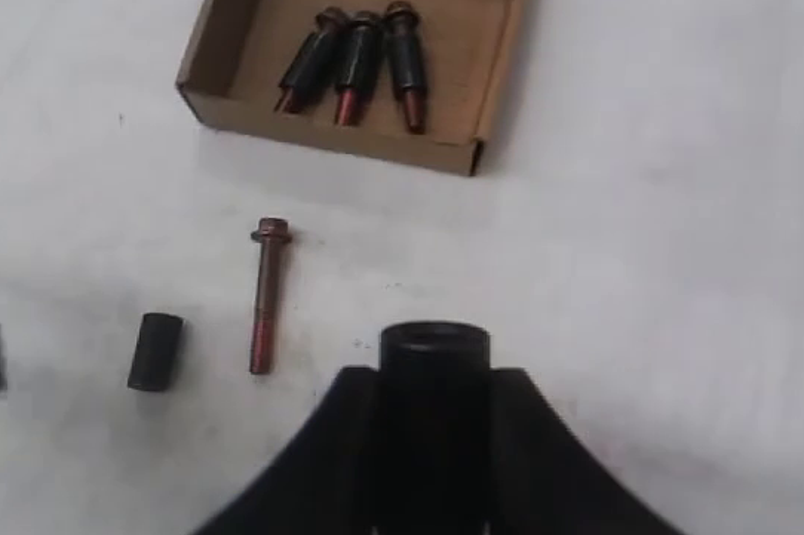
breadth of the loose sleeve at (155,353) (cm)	1.8
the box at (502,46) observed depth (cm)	36.2
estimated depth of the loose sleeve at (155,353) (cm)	33.3
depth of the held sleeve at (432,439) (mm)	106
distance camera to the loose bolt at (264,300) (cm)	34.8
